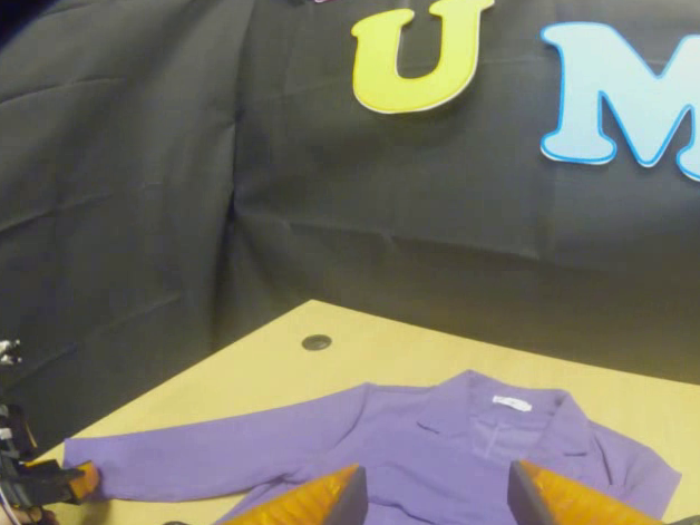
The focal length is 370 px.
Prompt: Assess if the surface at (457, 295) is at a larger distance from the camera than the surface at (144, 200).
1: No
2: Yes
Response: 1

Prompt: What distance separates the surface at (394, 145) from the surface at (548, 237)?
1: 68.1 centimeters
2: 32.4 centimeters
Response: 2

Prompt: Measure the surface at (457, 295) to the surface at (668, 328), straight line.
1: 16.9 centimeters
2: 7.8 centimeters
3: 3.6 centimeters
4: 36.4 centimeters
Response: 4

Prompt: Is the surface at (548, 237) nearer the camera than the surface at (462, 256), or is it the reverse?
1: the surface at (462, 256)
2: the surface at (548, 237)
Response: 2

Prompt: The surface at (157, 159) closer than the surface at (394, 145)?
1: Yes
2: No
Response: 2

Prompt: the depth at the surface at (668, 328)?
1: 253.6 centimeters
2: 70.0 centimeters
3: 133.2 centimeters
4: 36.8 centimeters
Response: 4

